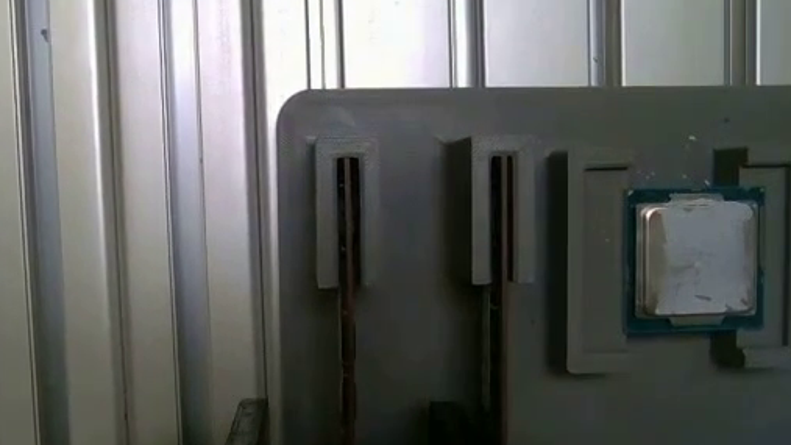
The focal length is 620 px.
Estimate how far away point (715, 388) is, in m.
0.169
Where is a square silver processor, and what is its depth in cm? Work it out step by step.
Location: (699, 239)
Endpoints: (695, 322), (698, 196)
Apparent span = √((698 - 695)² + (322 - 196)²) = 126 px
Physical span ≈ 3.2 cm
Depth = focal length · physical span / apparent span = 620 · 3.2 / 126 = 15.7 cm
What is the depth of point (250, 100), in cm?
16.9
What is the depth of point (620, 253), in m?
0.156
